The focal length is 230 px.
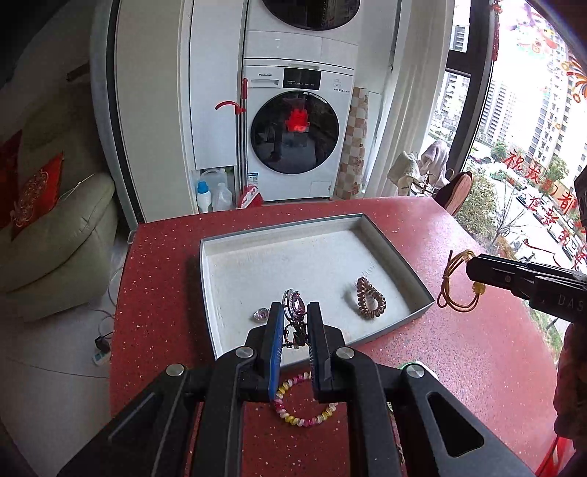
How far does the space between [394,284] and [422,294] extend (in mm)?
49

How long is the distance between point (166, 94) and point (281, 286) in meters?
0.809

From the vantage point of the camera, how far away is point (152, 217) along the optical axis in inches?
36.16

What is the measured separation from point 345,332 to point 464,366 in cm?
20.1

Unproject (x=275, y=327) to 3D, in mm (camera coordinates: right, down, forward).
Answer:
(-9, 33, 94)

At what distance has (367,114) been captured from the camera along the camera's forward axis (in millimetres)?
1198

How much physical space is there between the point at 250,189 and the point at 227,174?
22.7 centimetres

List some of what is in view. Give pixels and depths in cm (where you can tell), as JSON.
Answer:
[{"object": "grey tray", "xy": [386, 245], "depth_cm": 36.4}, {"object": "pink-yellow bead bracelet", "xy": [305, 407]}, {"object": "washing machine", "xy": [297, 128], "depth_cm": 110.0}, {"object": "brown spiral hair tie", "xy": [371, 303]}, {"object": "pink jewelled hair clip", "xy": [294, 306], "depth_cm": 12.5}, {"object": "yellow tie", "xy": [455, 286]}]

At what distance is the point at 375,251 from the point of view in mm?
385

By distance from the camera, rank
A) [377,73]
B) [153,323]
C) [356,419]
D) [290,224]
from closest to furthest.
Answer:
1. [356,419]
2. [153,323]
3. [290,224]
4. [377,73]

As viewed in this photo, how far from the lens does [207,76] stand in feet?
2.593

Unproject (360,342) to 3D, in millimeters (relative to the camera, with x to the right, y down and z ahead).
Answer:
(75, 107, 243)

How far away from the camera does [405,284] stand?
328mm

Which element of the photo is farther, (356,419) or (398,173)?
(398,173)

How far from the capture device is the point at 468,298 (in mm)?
325

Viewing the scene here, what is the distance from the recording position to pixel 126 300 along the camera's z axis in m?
0.269

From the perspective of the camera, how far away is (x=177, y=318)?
26.6 cm

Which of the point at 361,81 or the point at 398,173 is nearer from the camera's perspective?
the point at 398,173
